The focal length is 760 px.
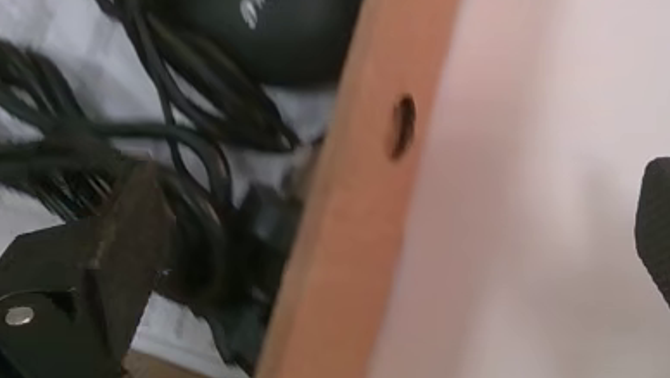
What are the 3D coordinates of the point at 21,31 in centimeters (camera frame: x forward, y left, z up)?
(31.9, 13.2, 6.7)

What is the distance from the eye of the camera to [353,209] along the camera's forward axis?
198 millimetres

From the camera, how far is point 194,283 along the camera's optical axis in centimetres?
23.2

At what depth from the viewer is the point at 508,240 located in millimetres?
222

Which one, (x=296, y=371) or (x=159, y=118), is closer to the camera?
(x=296, y=371)

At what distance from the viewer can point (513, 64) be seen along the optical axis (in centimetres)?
22.9

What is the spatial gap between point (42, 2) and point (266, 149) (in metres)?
0.141

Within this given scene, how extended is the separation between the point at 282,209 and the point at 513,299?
0.073 m

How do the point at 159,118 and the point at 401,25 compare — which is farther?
the point at 159,118

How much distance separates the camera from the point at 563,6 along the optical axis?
8.87 inches

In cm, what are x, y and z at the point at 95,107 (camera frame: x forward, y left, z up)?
(29.4, 9.3, 3.2)

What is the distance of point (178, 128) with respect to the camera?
246 millimetres

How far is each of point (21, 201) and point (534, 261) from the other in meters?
0.196

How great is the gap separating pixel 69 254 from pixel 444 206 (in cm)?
13.6

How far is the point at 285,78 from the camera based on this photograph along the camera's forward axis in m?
0.241

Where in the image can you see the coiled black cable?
(63,159)

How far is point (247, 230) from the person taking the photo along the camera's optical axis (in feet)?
0.755
